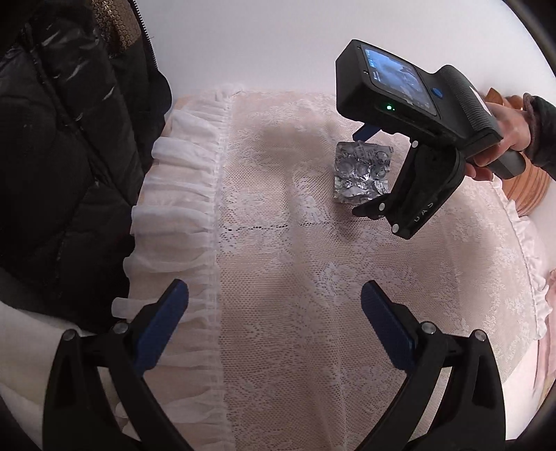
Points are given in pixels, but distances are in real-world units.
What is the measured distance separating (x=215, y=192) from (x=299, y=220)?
94mm

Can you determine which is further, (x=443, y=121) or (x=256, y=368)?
(x=256, y=368)

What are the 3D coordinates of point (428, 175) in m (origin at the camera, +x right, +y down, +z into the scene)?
(0.101, -0.033, 0.110)

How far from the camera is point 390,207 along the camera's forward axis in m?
0.15

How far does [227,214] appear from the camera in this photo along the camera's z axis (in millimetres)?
211

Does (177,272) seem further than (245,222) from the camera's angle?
No

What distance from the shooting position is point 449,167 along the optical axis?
9.2 cm

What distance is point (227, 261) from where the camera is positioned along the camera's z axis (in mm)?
188

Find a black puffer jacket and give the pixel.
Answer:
[63, 139]

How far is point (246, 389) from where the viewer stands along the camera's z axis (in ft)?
0.44

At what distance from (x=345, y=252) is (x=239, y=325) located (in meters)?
0.12

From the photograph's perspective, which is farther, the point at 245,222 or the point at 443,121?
the point at 245,222

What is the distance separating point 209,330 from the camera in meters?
0.16

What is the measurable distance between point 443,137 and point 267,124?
0.25m

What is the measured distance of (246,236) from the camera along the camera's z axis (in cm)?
20.1

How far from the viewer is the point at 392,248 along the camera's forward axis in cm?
20.3

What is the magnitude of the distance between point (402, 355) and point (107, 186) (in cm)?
22.9

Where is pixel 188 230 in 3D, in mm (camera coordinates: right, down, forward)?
(-84, 4, 198)
